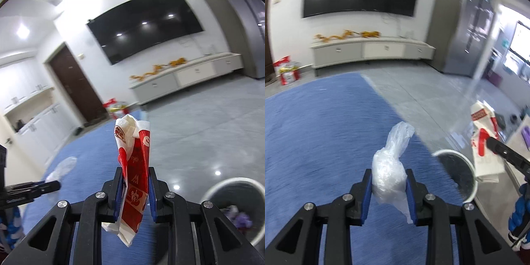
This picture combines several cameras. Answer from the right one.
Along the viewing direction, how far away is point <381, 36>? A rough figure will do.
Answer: 152 cm
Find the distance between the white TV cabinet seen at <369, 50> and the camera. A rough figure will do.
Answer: 139 cm
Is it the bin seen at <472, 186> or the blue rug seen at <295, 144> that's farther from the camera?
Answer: The bin
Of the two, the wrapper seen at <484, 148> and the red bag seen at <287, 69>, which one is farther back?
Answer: The red bag
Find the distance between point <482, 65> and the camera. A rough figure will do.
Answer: 203 cm
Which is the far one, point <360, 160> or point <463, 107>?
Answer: Point <463, 107>
